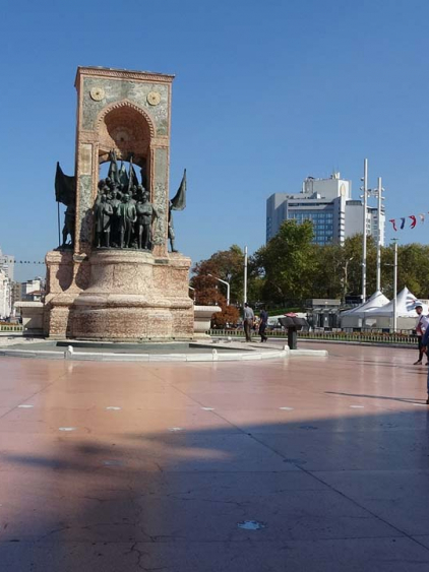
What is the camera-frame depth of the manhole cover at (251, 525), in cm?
458.2
